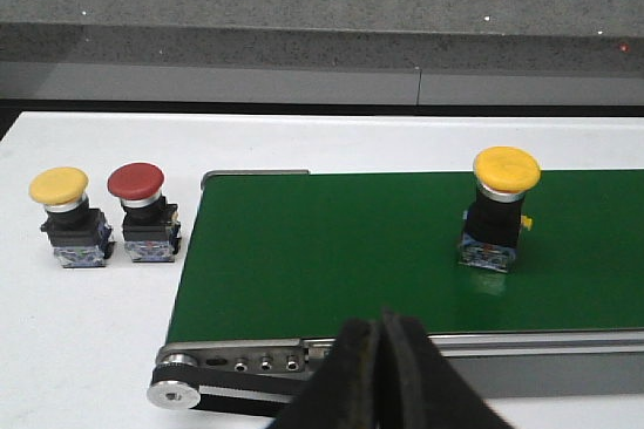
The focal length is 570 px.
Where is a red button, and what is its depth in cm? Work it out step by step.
Position in the image: (134, 182)
Edge pixels: (108, 181), (162, 181)
Size in the image = 162 - 108 = 54 px
Actual size ≈ 3.7 cm
Distance = focal length * actual size / size in the image = 570 * 3.7 / 54 = 39.1 cm
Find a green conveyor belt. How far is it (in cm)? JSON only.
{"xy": [639, 249], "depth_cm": 38.7}
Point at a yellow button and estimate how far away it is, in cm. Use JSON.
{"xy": [59, 185], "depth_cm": 41.0}
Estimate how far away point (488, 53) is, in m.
0.573
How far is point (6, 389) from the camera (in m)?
0.373
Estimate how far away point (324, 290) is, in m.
0.353
